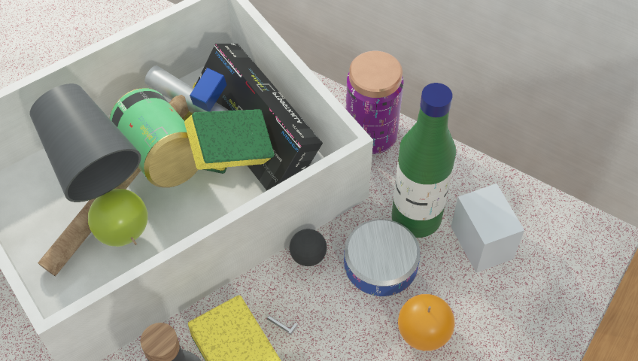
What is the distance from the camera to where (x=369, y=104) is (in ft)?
3.405

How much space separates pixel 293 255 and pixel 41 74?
358 millimetres

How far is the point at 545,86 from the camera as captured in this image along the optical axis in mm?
1408

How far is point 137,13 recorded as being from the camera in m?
1.258

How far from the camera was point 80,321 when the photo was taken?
899 mm

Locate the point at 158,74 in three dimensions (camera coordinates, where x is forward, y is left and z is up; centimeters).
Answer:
(110.3, 19.5, 12.9)

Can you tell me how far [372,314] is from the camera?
1.010 meters

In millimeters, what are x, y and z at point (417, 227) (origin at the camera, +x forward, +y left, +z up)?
(1044, -113, -54)

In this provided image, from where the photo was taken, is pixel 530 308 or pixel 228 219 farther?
pixel 530 308

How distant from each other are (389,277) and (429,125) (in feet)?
0.621

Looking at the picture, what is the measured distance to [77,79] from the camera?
1079 millimetres

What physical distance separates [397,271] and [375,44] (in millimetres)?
657

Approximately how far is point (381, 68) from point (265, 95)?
0.141 meters

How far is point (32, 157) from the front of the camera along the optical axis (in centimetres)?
112.4

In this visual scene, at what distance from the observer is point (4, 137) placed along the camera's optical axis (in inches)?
42.35

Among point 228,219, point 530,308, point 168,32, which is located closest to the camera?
point 228,219

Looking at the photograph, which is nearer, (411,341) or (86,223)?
(411,341)
